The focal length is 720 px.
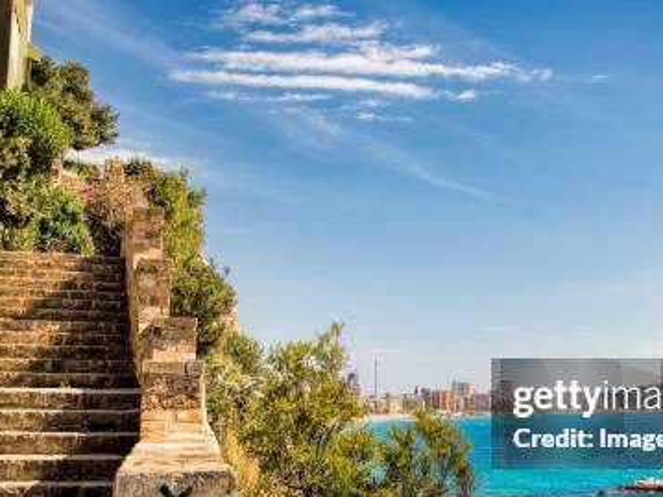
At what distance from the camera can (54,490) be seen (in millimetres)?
7421

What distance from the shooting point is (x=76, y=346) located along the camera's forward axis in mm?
11080

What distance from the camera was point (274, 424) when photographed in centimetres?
991

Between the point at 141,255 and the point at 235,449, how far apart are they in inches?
142

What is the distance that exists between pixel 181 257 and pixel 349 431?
8.74 meters

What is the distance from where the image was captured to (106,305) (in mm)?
12545

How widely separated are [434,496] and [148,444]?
25.2 ft

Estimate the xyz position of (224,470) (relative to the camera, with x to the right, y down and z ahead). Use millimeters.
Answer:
(-659, 1376, 4448)

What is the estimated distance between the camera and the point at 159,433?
7031mm

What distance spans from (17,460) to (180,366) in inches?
80.2

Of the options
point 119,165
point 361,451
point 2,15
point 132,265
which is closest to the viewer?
point 361,451

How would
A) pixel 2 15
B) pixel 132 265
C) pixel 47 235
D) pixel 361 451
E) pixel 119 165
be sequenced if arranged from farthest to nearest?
pixel 119 165 → pixel 2 15 → pixel 47 235 → pixel 132 265 → pixel 361 451

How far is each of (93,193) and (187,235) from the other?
5.27 metres

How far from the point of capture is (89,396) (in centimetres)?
924

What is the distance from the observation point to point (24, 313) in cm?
1199

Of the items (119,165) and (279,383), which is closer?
(279,383)

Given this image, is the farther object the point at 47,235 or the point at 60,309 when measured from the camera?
the point at 47,235

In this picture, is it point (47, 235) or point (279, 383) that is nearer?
point (279, 383)

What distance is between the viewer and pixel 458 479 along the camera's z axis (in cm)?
1265

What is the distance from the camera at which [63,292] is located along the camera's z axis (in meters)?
12.8

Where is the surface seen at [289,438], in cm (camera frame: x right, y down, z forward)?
(-58, 264, 989)

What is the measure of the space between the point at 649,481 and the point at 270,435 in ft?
210

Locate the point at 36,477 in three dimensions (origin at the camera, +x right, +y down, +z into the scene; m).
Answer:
(-3.14, 2.45, 7.82)
